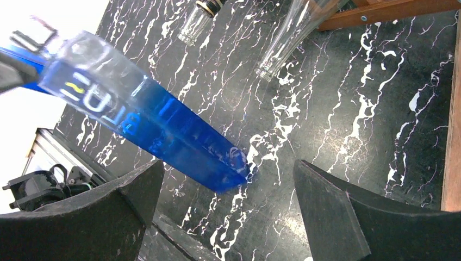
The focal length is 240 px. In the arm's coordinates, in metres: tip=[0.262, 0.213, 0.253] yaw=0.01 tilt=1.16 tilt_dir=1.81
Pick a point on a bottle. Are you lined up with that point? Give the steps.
Bottle: at (309, 12)
Where the gripper would land if lowered straight down: (298, 177)
Offset right in the image ~ 0.046 m
Offset up in the image ~ 0.207 m
Image right, in the arm's axes = (cos(yaw), sin(yaw)) = (cos(0.01), sin(0.01)) = (1.000, 0.010)
Image up, in the arm's axes = (-sin(yaw), cos(yaw)) = (-0.010, 1.000)
Move = offset right * image right + offset up * image up = 0.046 * (1.000, 0.010) + 0.207 * (-0.010, 1.000) = (0.044, 0.207) m
Goal = tip + move = (0.262, 0.213) + (0.044, 0.207) = (0.306, 0.420) m
Length of the move = sqrt(0.044**2 + 0.207**2) = 0.212 m
Lined up (within 0.02 m)? 0.212 >= 0.02, so no
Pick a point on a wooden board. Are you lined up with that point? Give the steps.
Wooden board: at (391, 11)
Where the gripper would land if lowered straight down: (298, 177)
Offset right in the image ~ 0.126 m
Offset up in the image ~ 0.157 m
Image right, in the arm's axes = (cos(yaw), sin(yaw)) = (cos(0.01), sin(0.01)) = (1.000, 0.010)
Image up, in the arm's axes = (-sin(yaw), cos(yaw)) = (-0.010, 1.000)
Move = offset right * image right + offset up * image up = 0.126 * (1.000, 0.010) + 0.157 * (-0.010, 1.000) = (0.124, 0.158) m
Goal = tip + move = (0.262, 0.213) + (0.124, 0.158) = (0.386, 0.371) m
Length of the move = sqrt(0.124**2 + 0.158**2) = 0.201 m
Lined up (within 0.02 m)? 0.201 >= 0.02, so no
